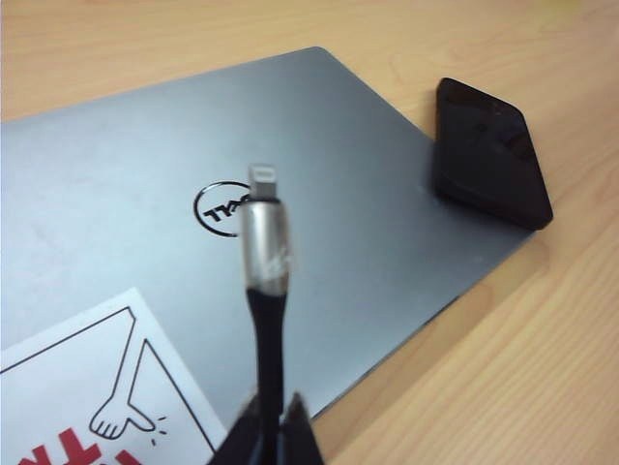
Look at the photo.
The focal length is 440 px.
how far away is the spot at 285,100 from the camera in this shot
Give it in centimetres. 31.3 cm.
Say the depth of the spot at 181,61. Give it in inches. 13.8 in.
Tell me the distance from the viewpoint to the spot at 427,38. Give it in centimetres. 46.2 cm.
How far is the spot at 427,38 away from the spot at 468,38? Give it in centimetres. 5.5 cm.
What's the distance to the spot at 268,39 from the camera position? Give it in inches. 15.7 in.
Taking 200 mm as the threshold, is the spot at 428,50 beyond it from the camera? Yes.
